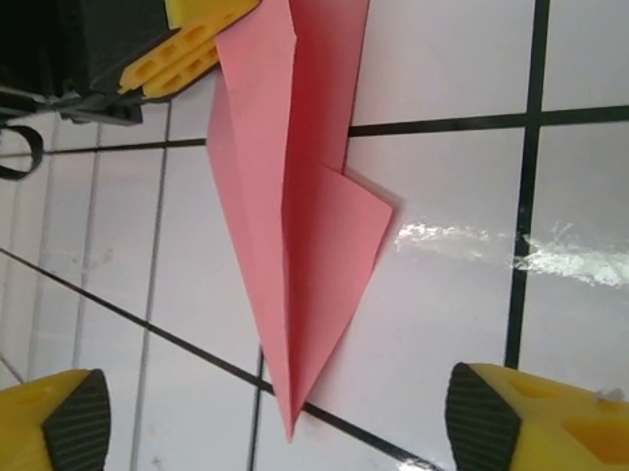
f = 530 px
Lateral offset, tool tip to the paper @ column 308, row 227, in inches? I'd say 0.5 inches right.
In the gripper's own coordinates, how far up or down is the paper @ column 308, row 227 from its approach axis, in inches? The gripper should go 1.0 inches down.
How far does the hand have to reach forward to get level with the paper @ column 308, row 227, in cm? Looks like 10.3 centimetres.
